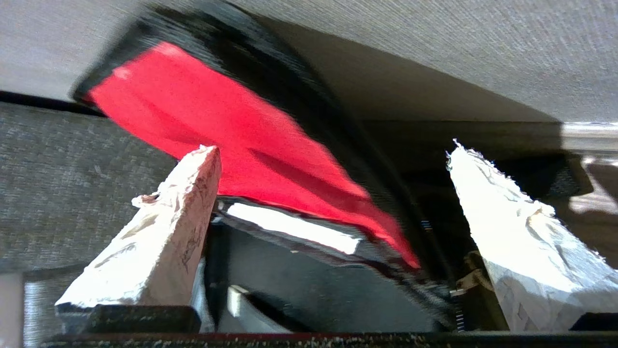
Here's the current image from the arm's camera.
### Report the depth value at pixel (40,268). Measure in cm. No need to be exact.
approx. 51 cm

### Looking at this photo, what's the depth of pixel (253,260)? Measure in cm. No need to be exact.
approx. 33 cm

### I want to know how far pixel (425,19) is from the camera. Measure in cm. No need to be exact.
approx. 12 cm

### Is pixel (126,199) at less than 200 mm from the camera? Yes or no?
no

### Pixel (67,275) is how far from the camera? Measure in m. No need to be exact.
approx. 0.54 m

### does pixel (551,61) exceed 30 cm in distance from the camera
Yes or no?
no

